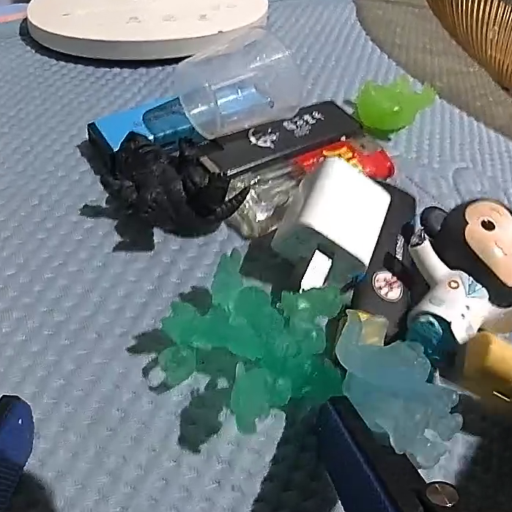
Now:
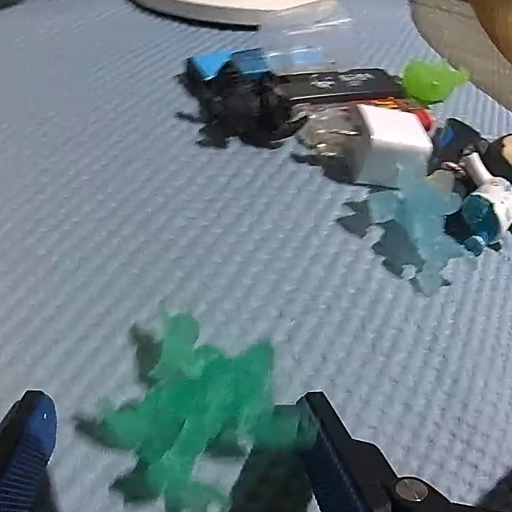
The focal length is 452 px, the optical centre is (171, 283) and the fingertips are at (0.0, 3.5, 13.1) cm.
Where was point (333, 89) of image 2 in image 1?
[277, 147]
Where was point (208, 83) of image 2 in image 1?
[114, 160]
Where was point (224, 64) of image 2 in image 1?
[131, 134]
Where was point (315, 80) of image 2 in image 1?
[254, 137]
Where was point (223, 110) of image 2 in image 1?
[136, 198]
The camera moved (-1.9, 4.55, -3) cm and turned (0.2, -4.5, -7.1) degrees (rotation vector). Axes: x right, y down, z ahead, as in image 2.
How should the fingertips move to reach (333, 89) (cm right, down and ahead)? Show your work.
Match in image 1: (277, 147)
Lens distortion: too large to triangulate
Depth by eye ≈ 19.4 cm
Right of the camera ≈ 7.8 cm
Down from the camera ≈ -9.3 cm
Offset = (right, down, depth) - fingertips = (7.8, -9.3, 19.4) - (0.0, 3.5, 13.1) = (7.8, -12.8, 6.3) cm
Would the fingertips close on that exact spot? no
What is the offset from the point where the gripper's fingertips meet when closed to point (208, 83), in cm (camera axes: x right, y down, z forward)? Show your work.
Match in image 1: (114, 160)
Lens distortion: too large to triangulate
Depth by eye ≈ 19.4 cm
Right of the camera ≈ 1.7 cm
Down from the camera ≈ -9.2 cm
Offset = (right, down, depth) - fingertips = (1.7, -9.2, 19.4) - (0.0, 3.5, 13.1) = (1.7, -12.7, 6.3) cm
Would the fingertips close on that exact spot? no
